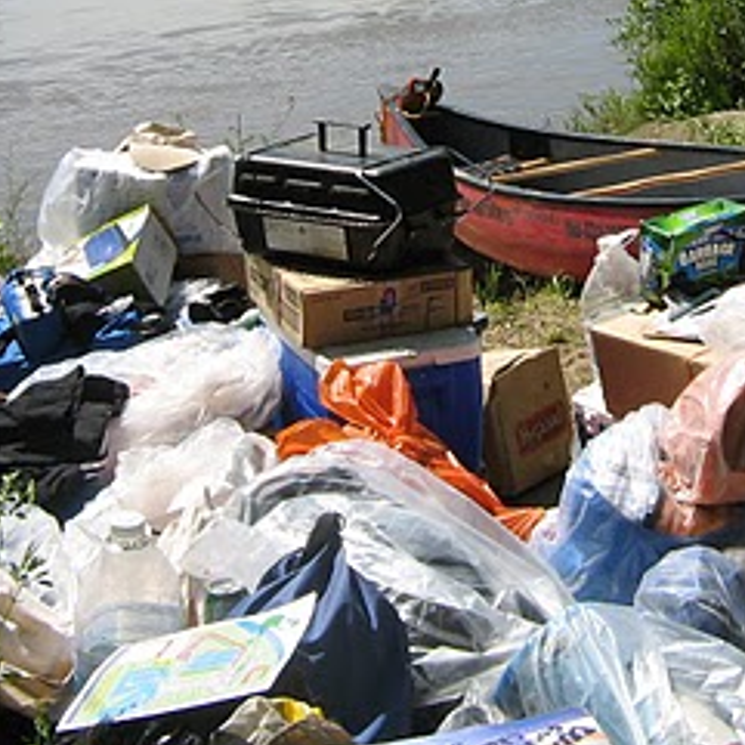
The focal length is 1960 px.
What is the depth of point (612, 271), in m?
5.078
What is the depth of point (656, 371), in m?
4.500
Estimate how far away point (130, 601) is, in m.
3.701
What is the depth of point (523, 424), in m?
5.137
